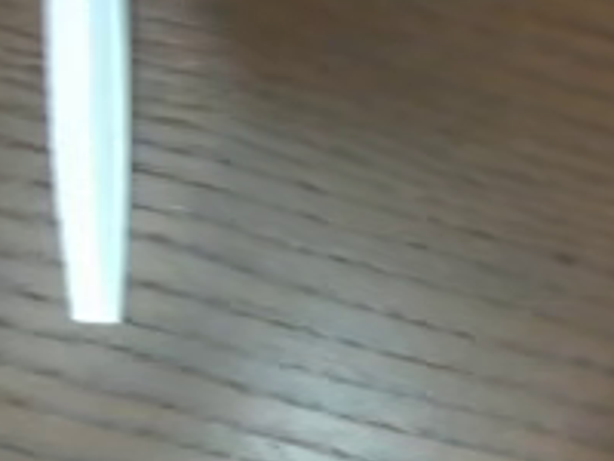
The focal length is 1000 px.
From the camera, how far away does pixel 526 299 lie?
0.559 ft

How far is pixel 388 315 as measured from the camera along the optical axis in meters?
0.171

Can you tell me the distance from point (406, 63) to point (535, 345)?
5.5 centimetres

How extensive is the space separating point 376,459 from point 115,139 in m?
0.074

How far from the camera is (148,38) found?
154 millimetres

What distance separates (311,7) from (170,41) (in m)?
0.022

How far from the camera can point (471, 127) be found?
159 millimetres

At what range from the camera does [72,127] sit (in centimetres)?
15.8

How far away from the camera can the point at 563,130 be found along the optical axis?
16.0cm

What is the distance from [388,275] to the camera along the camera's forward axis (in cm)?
16.9

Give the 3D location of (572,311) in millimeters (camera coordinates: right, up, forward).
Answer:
(46, -14, 172)

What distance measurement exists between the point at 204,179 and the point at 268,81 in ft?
0.063

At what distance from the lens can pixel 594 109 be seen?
159 millimetres

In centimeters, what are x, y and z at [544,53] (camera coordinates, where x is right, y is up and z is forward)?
(3.7, 2.7, 15.5)

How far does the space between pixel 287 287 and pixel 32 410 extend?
0.051 metres

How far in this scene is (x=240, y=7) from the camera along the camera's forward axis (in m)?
0.152

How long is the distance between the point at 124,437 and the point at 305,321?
40mm

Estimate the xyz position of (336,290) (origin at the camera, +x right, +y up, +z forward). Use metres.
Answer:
(0.005, -0.010, 0.170)
